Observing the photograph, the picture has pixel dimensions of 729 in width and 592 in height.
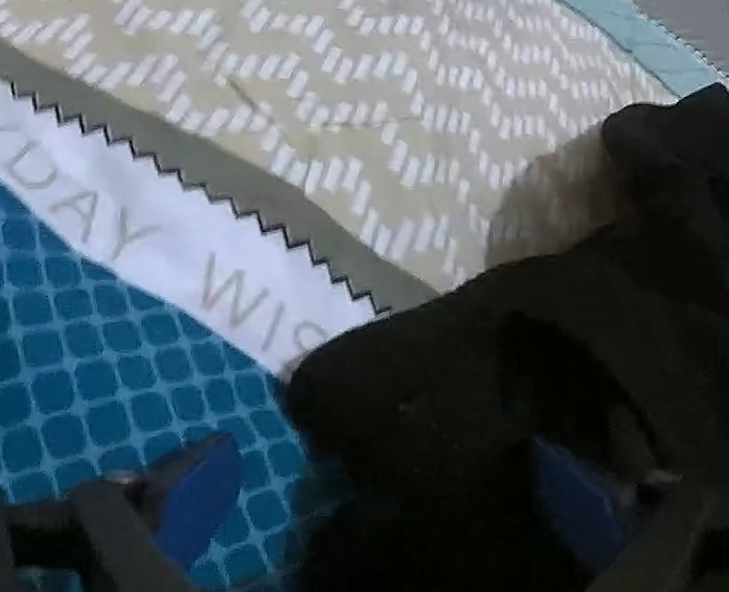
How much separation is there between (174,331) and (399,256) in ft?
0.288

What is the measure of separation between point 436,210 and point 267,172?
6.8 cm

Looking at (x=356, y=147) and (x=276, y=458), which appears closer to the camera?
(x=276, y=458)

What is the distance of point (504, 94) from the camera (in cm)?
30.5

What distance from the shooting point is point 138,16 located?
0.224 metres

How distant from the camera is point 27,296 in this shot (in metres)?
0.161

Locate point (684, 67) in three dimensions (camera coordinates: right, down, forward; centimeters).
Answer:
(24.6, -17.7, 44.6)

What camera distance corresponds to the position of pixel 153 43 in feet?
0.725

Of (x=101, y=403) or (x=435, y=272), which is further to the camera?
(x=435, y=272)

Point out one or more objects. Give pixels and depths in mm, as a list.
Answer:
- bedspread (217, 18): 238 mm

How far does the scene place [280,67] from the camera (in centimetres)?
24.2

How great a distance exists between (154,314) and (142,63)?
9.8 centimetres

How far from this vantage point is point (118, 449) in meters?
0.155

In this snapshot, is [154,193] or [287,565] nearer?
[287,565]

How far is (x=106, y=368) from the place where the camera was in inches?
6.40

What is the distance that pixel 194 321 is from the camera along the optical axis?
0.180 m

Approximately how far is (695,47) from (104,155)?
490 mm

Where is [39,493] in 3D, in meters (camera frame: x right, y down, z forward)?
(-0.079, 0.048, 0.142)
